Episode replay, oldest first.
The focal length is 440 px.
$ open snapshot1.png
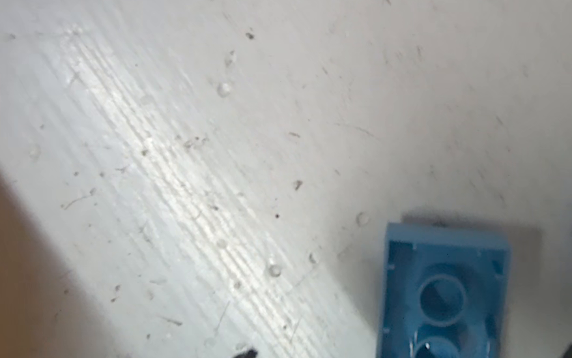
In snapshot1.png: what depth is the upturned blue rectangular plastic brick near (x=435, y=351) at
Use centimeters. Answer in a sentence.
The camera is 11.6cm from the upturned blue rectangular plastic brick near (x=435, y=351).

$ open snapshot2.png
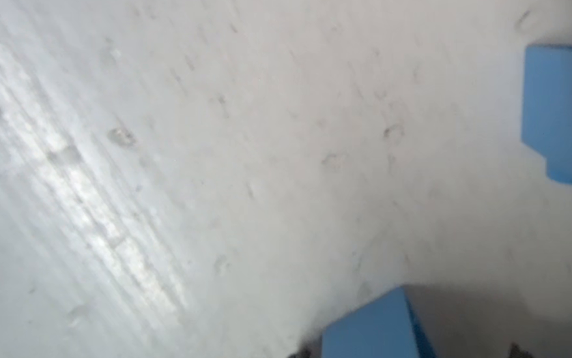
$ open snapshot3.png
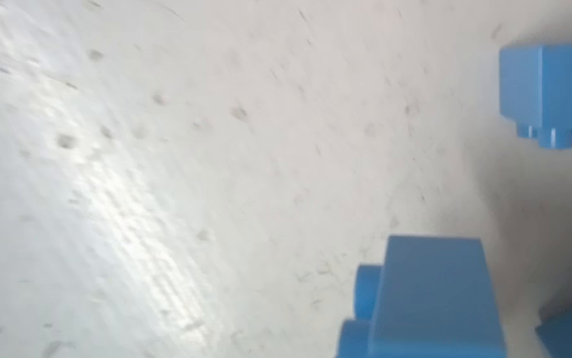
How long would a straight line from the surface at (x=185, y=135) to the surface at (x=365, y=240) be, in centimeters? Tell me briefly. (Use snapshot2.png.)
About 4.0cm.

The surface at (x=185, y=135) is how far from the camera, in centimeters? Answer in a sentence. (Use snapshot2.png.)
The camera is 9.1cm from the surface at (x=185, y=135).

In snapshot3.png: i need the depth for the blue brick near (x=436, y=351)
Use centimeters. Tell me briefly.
Approximately 5.9cm.

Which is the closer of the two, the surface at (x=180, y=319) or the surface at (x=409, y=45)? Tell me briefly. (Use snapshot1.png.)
The surface at (x=409, y=45), I think.

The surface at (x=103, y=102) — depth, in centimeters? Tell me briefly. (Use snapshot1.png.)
13.6cm, roughly.

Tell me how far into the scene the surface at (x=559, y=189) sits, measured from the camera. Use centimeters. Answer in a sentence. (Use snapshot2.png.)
Its depth is about 8.5cm.

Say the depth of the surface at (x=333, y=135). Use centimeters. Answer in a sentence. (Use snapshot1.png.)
I'd estimate 12.0cm.

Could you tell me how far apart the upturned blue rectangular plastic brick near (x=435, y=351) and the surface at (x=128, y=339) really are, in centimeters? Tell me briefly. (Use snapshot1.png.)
Best guess: 9.0cm.

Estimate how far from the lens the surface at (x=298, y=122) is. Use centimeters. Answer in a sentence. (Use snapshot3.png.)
It's 13.2cm away.

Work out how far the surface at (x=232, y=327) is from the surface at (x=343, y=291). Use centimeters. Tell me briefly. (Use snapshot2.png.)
Straight line: 2.3cm.

